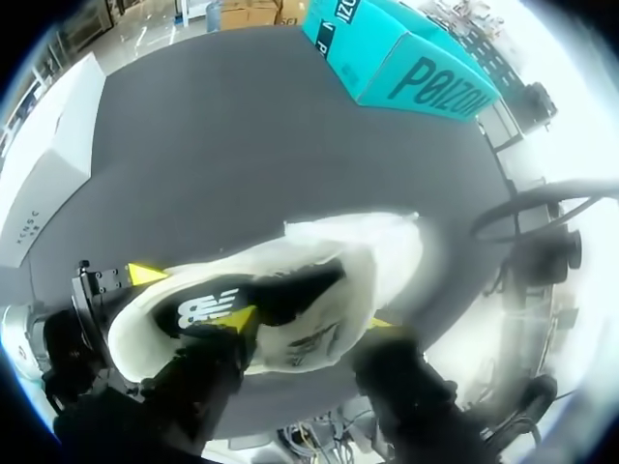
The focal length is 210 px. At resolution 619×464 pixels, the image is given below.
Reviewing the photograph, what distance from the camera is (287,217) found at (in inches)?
8.55

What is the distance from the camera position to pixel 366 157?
9.96 inches

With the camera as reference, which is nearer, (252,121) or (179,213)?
(179,213)

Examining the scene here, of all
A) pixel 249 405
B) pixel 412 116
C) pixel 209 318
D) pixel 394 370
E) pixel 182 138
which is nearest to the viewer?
pixel 394 370

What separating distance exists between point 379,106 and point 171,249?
0.365m

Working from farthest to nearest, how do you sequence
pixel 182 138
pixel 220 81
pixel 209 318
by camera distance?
pixel 220 81, pixel 182 138, pixel 209 318

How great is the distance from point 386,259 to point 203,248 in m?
0.180

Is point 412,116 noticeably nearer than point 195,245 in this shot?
No

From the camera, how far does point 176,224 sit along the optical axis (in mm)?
189

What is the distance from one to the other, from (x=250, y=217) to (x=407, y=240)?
0.534 ft

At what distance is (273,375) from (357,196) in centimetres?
23.3

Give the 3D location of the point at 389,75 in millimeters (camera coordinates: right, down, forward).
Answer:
(120, -218, 202)

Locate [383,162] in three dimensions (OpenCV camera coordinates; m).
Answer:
(0.113, -0.099, 0.259)

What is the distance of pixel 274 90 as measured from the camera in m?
0.240

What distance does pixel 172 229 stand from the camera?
7.38 inches

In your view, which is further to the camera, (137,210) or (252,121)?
(252,121)

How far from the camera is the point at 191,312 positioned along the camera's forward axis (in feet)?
0.473

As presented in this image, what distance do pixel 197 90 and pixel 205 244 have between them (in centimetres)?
22.7

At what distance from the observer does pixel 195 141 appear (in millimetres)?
206

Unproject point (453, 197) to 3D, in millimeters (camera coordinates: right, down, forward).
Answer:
(267, -63, 288)

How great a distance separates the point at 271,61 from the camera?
25.0 cm

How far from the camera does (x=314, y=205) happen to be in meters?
0.226

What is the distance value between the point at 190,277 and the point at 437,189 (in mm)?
353
